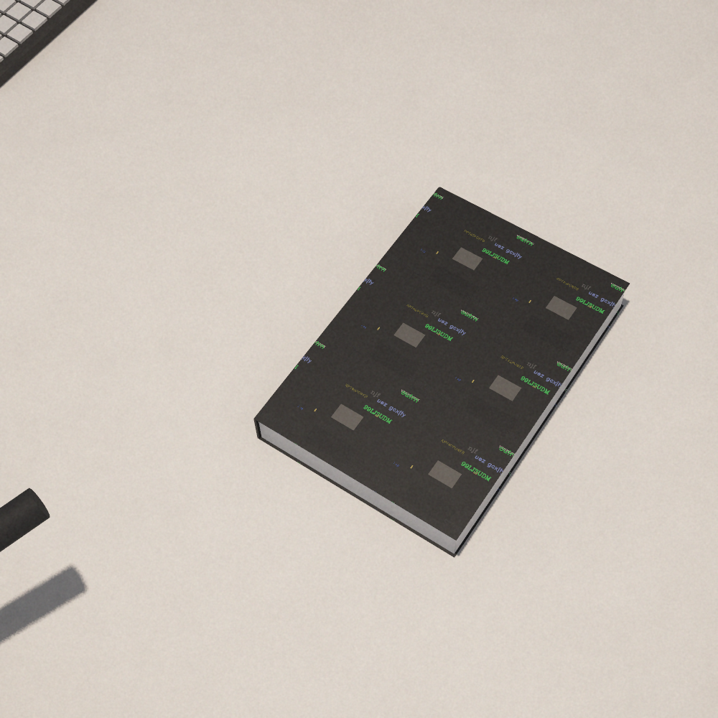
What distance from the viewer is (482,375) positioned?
36.69 inches

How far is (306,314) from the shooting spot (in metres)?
1.000

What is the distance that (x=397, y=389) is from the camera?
927 millimetres

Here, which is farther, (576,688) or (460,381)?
(460,381)

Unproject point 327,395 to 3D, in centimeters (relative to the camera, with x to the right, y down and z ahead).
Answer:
(-2.3, 2.6, 92.6)

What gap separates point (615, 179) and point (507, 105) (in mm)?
117

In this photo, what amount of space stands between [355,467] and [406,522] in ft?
0.175

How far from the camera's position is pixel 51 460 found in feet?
3.085

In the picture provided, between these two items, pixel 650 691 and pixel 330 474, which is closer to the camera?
pixel 650 691

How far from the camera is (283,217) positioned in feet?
3.439

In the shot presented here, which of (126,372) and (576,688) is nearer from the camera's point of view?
(576,688)

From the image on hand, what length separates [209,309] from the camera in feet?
3.295

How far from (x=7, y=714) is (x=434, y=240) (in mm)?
462

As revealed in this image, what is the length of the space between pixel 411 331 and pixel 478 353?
0.053m

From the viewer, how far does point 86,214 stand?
105.4 centimetres

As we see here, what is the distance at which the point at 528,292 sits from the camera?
0.967 metres

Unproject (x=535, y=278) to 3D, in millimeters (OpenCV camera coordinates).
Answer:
(134, -61, 973)
